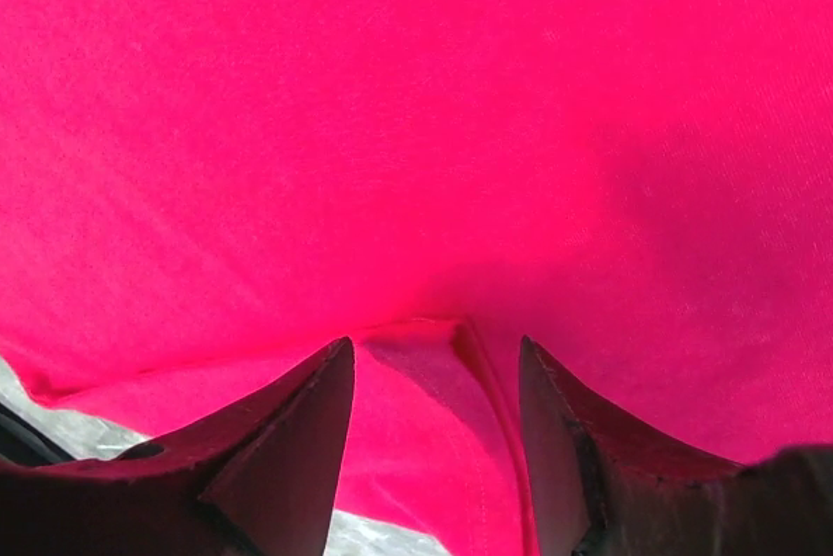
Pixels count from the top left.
Measured sideways from the fingers, the position of the red fabric @ (614, 156) is 39 mm to the right.
The approach depth from the fingertips to the red fabric @ (614, 156) is about 14 mm.
